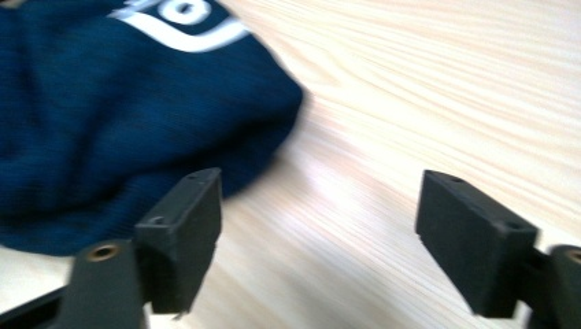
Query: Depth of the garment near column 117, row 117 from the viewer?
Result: 13 cm
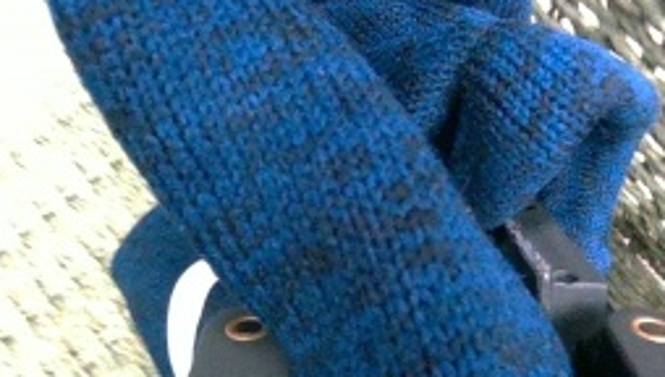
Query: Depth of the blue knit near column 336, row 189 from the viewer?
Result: 7 cm
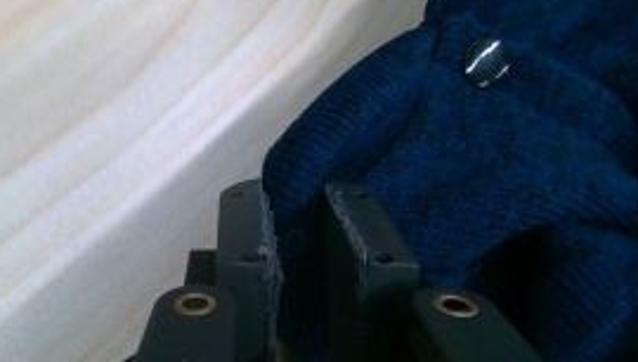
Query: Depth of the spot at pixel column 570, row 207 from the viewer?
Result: 10 cm
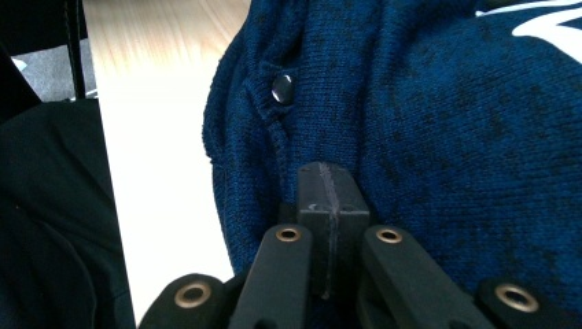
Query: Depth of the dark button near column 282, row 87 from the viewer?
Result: 11 cm
